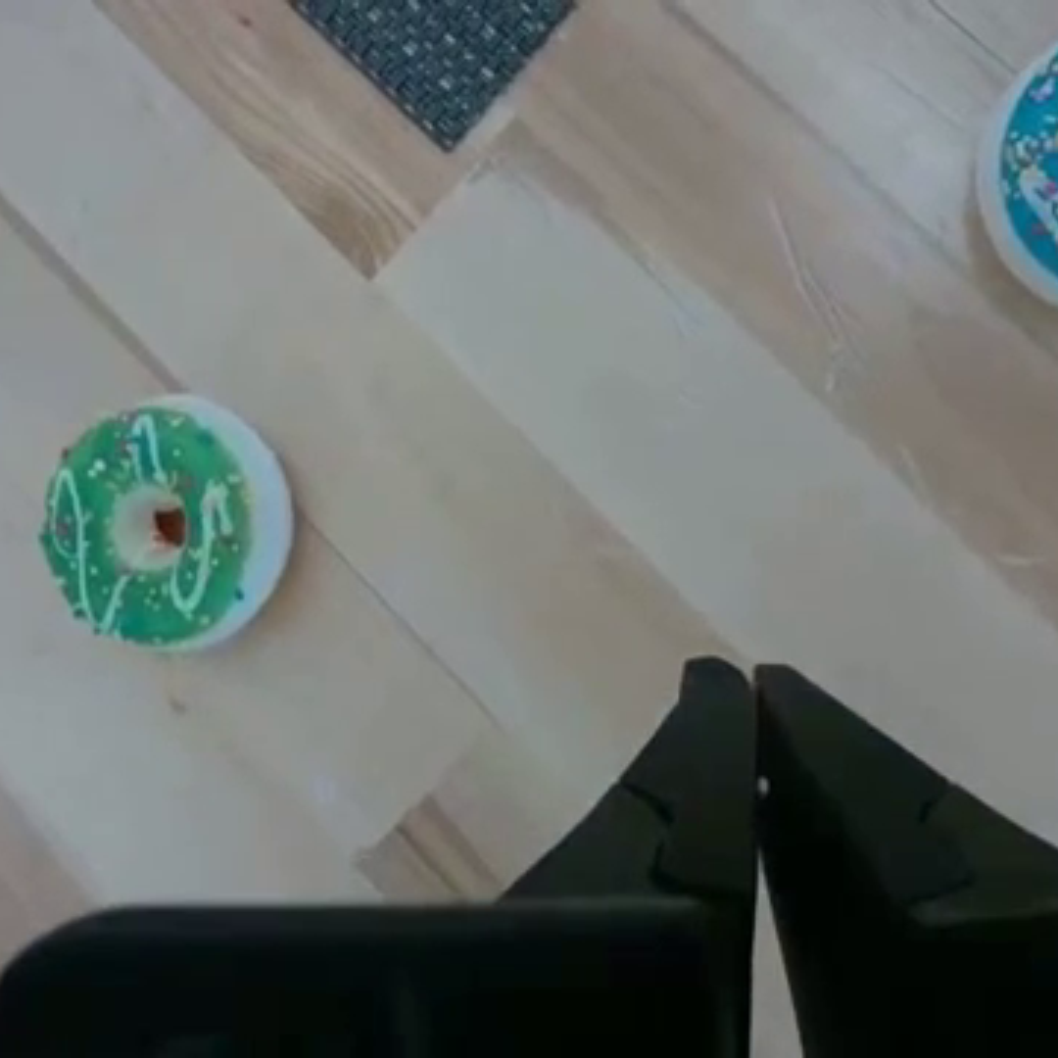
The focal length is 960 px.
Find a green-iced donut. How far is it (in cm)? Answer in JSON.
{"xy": [148, 527], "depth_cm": 18.7}
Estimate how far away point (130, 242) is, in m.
0.198
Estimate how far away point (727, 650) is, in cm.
17.8
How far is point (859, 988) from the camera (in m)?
0.067
